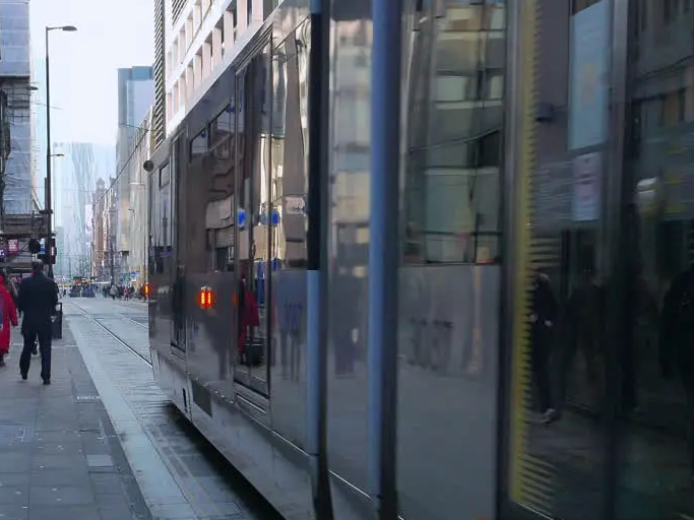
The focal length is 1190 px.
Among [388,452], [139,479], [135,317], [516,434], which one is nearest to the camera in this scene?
[516,434]

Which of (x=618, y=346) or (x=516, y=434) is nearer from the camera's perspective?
(x=618, y=346)

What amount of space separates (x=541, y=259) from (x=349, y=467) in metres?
2.02

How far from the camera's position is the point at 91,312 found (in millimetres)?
61112

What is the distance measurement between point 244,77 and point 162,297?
5.31 m

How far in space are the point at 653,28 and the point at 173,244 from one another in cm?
898

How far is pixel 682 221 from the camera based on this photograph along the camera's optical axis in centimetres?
251

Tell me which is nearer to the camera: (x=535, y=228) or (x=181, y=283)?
(x=535, y=228)

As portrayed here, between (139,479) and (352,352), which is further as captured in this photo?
(139,479)

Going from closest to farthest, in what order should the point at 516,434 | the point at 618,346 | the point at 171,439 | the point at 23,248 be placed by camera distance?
the point at 618,346
the point at 516,434
the point at 171,439
the point at 23,248

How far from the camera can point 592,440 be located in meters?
2.88

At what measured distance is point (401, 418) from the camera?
432 cm

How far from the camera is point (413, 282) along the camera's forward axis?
4239 millimetres

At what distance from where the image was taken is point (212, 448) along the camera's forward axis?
10.8 m

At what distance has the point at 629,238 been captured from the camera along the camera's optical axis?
8.96 feet

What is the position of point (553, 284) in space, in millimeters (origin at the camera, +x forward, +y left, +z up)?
(3127, -545, -66)

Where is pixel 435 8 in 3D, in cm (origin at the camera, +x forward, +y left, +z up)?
(408, -30, 86)

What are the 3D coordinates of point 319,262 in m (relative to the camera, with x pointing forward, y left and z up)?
(5.54, 0.13, -0.01)

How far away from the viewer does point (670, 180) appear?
257 cm

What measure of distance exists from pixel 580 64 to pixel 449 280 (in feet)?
3.41

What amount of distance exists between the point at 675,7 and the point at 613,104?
33 centimetres

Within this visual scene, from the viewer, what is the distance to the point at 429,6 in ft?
13.6

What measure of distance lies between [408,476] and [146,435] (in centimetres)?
788
